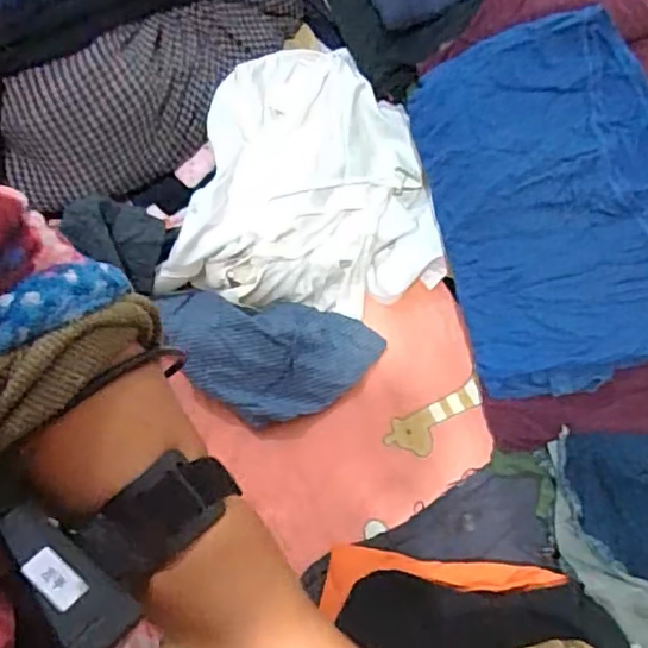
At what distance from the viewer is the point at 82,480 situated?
0.298m

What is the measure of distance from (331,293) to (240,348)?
0.170m

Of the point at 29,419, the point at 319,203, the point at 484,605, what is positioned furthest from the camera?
the point at 319,203

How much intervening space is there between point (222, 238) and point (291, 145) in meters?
0.164

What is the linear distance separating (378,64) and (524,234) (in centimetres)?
39.8

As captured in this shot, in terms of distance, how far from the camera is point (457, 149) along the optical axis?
925mm

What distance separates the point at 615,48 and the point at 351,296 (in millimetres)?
477

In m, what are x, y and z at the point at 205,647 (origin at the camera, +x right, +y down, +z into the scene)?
(-0.049, 0.134, 0.293)

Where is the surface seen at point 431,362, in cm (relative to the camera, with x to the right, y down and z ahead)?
(15.3, 5.4, 100.9)

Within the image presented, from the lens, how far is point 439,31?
1.016 metres

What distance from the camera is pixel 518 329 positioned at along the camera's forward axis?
870mm

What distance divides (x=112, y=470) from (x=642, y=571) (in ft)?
2.290

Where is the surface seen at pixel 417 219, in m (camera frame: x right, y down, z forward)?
(0.139, -0.154, 1.047)

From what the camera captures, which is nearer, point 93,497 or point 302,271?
point 93,497

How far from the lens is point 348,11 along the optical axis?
46.16 inches

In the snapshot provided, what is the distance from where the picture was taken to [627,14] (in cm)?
87.7

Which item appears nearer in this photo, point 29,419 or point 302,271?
point 29,419

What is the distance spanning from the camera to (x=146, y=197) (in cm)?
108.7

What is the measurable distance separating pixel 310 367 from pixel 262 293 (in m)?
0.132

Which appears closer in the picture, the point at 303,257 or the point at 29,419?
the point at 29,419

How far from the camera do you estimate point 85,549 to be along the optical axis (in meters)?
0.286

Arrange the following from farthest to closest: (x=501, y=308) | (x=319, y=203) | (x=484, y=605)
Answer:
(x=319, y=203)
(x=501, y=308)
(x=484, y=605)

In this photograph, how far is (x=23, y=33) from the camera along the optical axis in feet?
3.098
